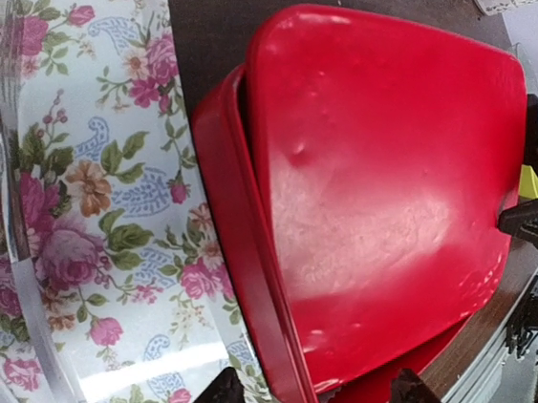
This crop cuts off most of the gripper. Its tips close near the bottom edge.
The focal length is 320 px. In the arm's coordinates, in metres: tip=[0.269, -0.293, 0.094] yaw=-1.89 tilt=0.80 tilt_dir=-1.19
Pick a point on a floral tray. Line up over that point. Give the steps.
Floral tray: at (143, 310)
Where the gripper would land: (226, 327)
Gap right in the picture: about -0.041 m
Gap up in the picture: about 0.010 m
Picture right, in the arm's axes = (cos(yaw), sin(yaw)) = (cos(-1.89), sin(-1.89)) = (-0.314, -0.949)
Picture up, in the arm's axes = (-sin(yaw), cos(yaw)) = (0.949, -0.314)
Move = gap right * picture right + gap up * picture up = -0.041 * (-0.314, -0.949) + 0.010 * (0.949, -0.314) = (0.022, 0.036) m
Goal = tip + move = (0.269, -0.293) + (0.022, 0.036) = (0.291, -0.257) m
Distance to move = sqrt(0.022^2 + 0.036^2) = 0.042 m
Lined up before the move (within 0.02 m)? 0.042 >= 0.02, so no
